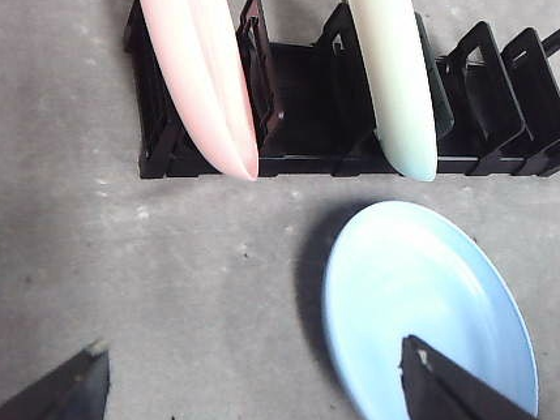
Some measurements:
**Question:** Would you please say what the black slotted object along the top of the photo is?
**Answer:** It is a black dish rack.

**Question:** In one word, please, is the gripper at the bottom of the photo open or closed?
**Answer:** Open

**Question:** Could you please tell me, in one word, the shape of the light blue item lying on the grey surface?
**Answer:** Round

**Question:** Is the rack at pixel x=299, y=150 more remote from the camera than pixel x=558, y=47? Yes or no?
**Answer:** No.

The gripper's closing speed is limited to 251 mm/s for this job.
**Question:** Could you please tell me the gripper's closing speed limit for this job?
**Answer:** 251 mm/s

